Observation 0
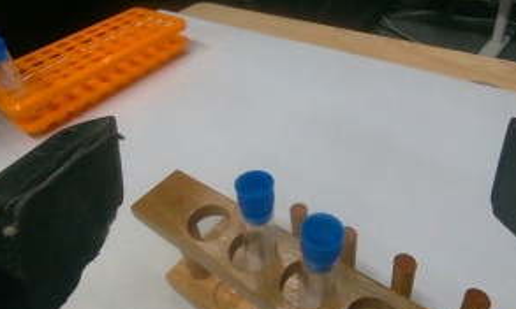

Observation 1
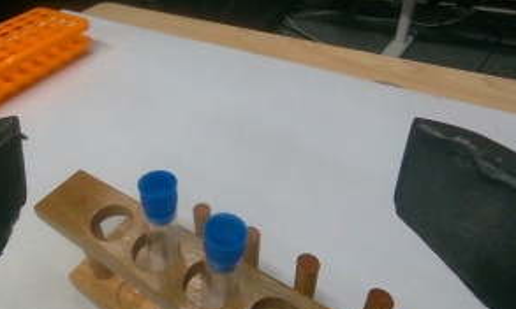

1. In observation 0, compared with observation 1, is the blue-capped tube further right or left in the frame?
Right.
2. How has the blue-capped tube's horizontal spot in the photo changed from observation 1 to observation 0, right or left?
Right.
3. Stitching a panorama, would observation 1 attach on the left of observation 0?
No.
